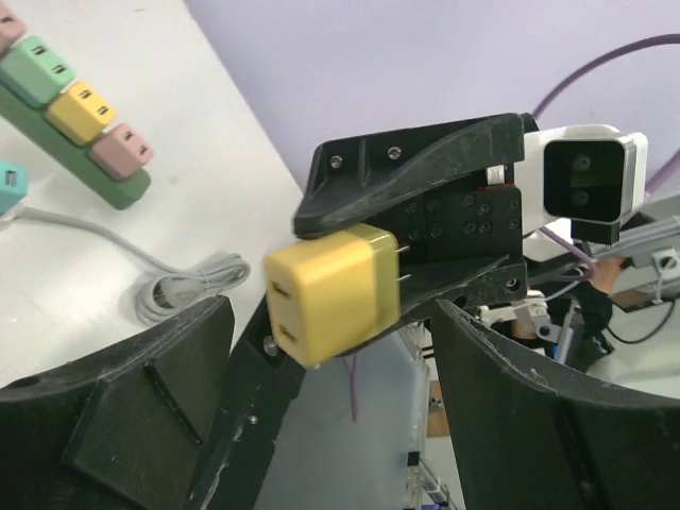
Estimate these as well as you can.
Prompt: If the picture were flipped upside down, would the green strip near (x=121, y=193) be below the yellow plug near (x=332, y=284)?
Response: yes

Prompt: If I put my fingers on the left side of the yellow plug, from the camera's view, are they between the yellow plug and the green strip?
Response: yes

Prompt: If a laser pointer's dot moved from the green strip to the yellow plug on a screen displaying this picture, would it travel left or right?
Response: right

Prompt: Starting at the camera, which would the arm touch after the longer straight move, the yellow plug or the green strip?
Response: the green strip

